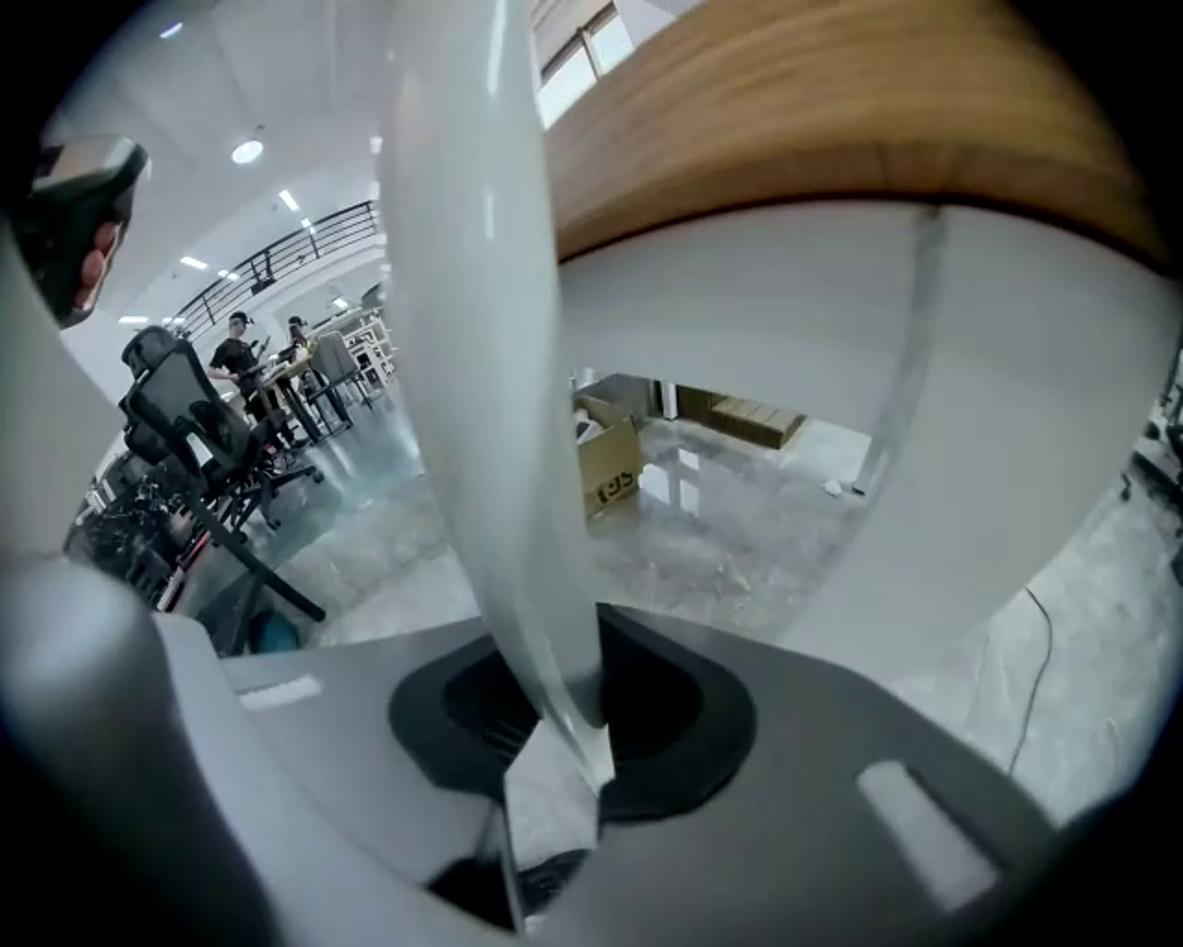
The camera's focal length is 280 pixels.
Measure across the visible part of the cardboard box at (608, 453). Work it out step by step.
True size ~ 37.4 cm
Edges: (602, 402), (615, 499)
Size in pixels = sqrt((615 - 602)**2 + (499 - 402)**2) = 98 px
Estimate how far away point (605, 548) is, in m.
0.867
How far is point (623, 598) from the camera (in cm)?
72.2
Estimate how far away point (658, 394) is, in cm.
141.0
